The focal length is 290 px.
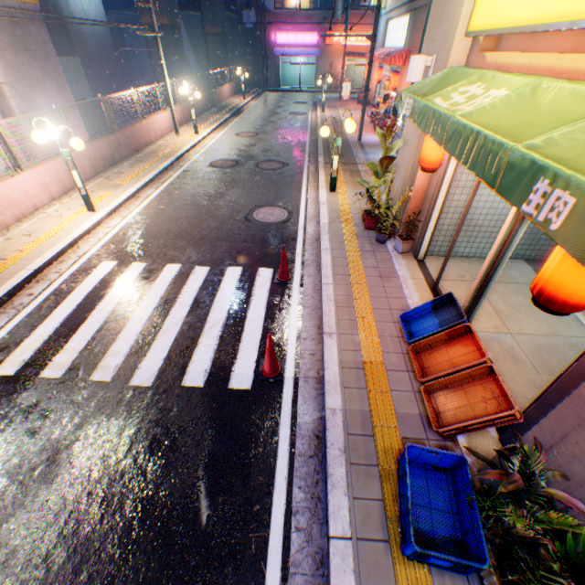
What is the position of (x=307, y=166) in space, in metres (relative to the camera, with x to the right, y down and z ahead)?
(0.66, -5.51, 12.81)

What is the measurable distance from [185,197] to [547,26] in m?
9.43

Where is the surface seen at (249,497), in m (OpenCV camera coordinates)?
(-0.50, 2.36, 3.37)

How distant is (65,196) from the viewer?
9328 mm

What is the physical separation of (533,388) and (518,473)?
97.9 inches

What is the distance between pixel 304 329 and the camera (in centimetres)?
538

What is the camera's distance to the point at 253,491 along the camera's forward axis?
342cm

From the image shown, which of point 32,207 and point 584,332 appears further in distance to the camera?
point 32,207

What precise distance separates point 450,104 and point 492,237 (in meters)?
3.82

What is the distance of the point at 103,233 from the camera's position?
8.02 m

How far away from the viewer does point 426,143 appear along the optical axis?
5.46 meters

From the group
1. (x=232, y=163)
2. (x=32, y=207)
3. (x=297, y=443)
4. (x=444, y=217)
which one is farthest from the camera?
(x=232, y=163)

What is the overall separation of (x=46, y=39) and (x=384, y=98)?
15050 mm

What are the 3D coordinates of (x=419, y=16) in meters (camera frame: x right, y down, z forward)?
(6.48, -14.11, 14.98)

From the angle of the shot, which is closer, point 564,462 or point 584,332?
point 564,462

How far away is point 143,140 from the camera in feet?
45.0

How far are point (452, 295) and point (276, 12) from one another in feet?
131

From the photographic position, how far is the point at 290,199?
1001cm

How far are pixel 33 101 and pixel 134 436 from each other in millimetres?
12330

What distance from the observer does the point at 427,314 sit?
502cm

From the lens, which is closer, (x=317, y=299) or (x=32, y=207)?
(x=317, y=299)

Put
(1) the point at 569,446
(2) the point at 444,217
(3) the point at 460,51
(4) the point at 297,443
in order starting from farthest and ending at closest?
(2) the point at 444,217, (3) the point at 460,51, (4) the point at 297,443, (1) the point at 569,446

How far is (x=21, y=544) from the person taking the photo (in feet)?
9.93
